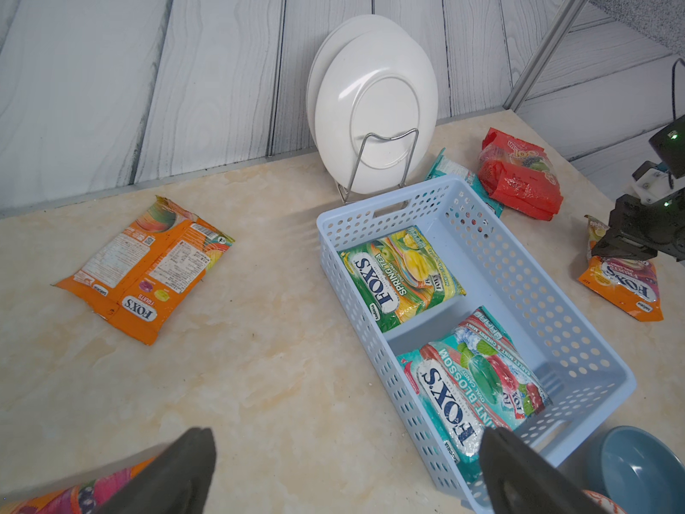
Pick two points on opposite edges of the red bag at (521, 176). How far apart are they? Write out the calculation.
Actual size ≈ 14.6 cm
Edge pixels: (480, 159), (559, 191)
Size in pixels = sqrt((559 - 480)^2 + (191 - 159)^2) = 85 px
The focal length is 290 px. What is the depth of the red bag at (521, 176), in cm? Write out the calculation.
Distance from the camera = focal length * actual size / size in pixels = 290 * 14.6 / 85 = 49.8 cm
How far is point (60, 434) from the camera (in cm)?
28.1
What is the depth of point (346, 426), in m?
0.324
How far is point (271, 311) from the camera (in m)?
0.375
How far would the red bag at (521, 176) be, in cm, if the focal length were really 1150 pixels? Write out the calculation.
Distance from the camera = focal length * actual size / size in pixels = 1150 * 14.6 / 85 = 197.5 cm
